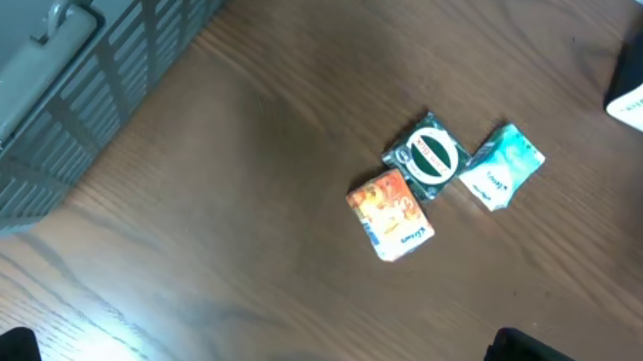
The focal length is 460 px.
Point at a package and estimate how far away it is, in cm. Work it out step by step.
Location: (384, 203)
Opposite edges: (370, 180), (410, 251)
Apparent size = √((410 - 370)² + (251 - 180)²) = 81 px
Physical size ≈ 7.6 cm
Depth = focal length · physical size / apparent size = 460 · 7.6 / 81 = 43.2 cm
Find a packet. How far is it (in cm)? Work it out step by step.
Location: (428, 155)
Opposite edges: (406, 136), (449, 180)
Apparent size = √((449 - 406)² + (180 - 136)²) = 62 px
Physical size ≈ 6.0 cm
Depth = focal length · physical size / apparent size = 460 · 6.0 / 62 = 44.5 cm
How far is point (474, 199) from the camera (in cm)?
47.7
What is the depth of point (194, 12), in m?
0.357
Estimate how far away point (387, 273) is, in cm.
45.4
